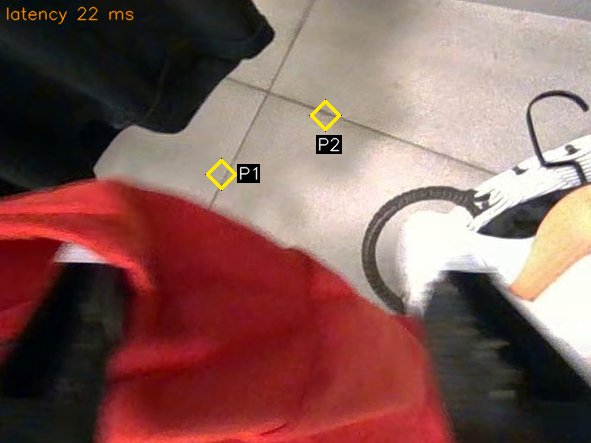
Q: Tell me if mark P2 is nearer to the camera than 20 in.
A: no
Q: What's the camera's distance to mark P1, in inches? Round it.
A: The camera is 45 in from mark P1.
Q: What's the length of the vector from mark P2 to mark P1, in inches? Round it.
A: Estimated: 10 in.
